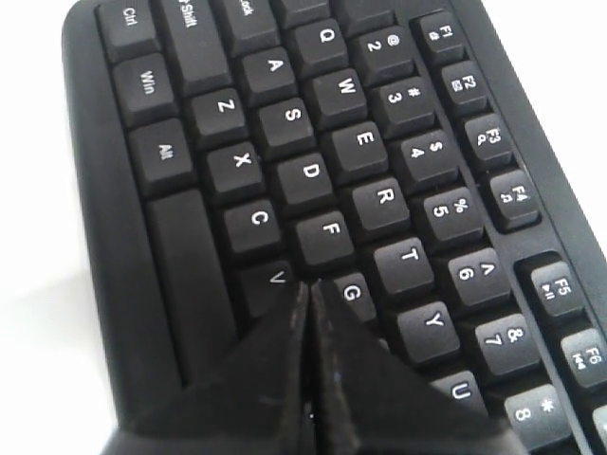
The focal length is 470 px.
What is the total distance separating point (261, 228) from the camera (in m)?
0.137

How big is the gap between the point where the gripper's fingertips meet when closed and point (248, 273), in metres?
0.027

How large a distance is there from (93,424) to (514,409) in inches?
4.75

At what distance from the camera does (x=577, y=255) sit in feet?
0.453

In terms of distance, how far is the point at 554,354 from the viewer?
0.130 m

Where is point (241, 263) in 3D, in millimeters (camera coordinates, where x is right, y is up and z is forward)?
(-18, -16, 136)

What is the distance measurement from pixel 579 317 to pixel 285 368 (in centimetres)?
10.0

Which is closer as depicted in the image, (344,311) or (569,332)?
(344,311)

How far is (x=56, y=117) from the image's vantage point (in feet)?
0.545

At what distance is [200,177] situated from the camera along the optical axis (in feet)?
0.471

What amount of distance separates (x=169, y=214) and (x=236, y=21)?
6.8 centimetres

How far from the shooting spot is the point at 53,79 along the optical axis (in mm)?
170

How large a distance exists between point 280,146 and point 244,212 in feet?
0.077

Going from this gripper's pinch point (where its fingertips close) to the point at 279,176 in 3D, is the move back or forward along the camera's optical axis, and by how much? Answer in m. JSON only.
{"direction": "forward", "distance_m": 0.021}

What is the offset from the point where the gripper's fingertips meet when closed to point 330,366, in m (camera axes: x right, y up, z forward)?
(0.003, 0.008, -0.044)

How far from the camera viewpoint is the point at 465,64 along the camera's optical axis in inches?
5.94

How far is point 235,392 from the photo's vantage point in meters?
0.065

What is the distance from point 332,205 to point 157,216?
0.172 feet

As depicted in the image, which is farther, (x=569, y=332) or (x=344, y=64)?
(x=344, y=64)

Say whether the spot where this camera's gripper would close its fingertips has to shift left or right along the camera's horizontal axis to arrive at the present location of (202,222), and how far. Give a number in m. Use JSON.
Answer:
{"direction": "left", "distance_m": 0.031}

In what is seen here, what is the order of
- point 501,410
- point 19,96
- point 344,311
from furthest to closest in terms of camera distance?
point 19,96, point 501,410, point 344,311

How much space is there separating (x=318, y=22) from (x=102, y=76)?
73 millimetres

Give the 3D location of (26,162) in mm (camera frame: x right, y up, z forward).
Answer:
(-95, 16, 162)

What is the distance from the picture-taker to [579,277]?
136 millimetres

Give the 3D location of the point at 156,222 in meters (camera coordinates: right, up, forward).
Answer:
(-0.044, -0.004, 0.140)

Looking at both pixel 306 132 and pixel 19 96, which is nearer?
pixel 306 132

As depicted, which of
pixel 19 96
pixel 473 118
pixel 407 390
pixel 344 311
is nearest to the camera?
pixel 407 390
